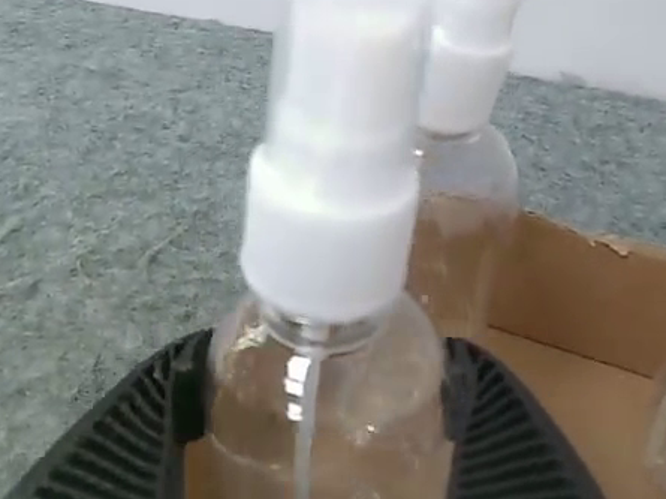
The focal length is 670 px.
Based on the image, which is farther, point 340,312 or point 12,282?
point 12,282

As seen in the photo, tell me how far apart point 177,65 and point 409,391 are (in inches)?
10.87

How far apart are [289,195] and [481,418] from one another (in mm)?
48

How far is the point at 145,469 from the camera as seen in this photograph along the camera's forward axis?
0.092m

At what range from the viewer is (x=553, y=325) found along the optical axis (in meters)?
0.217

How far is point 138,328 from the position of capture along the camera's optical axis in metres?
0.228

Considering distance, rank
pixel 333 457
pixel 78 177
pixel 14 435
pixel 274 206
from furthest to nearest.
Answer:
pixel 78 177 > pixel 14 435 > pixel 333 457 > pixel 274 206

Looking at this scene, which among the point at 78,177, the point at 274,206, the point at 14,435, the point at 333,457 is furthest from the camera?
the point at 78,177

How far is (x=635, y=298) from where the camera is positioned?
0.198 metres

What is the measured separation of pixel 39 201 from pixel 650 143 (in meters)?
0.274

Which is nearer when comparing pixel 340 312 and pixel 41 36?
pixel 340 312

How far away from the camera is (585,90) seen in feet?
1.131

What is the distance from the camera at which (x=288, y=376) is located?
0.103 m

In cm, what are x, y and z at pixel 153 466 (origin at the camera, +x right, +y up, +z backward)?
(-2.4, -2.9, -9.3)

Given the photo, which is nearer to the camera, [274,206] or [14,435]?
[274,206]

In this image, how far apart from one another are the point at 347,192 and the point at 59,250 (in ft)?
0.662

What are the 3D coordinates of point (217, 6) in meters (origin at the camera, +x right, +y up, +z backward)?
(-0.063, 0.133, -0.364)

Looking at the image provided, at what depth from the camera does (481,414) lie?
104mm

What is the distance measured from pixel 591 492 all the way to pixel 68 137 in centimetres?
27.4

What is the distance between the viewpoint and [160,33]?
1.186 feet

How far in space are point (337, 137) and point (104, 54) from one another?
1.031ft

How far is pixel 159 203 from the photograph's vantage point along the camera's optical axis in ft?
0.892

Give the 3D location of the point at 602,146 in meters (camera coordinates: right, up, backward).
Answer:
(0.126, 0.049, -0.318)
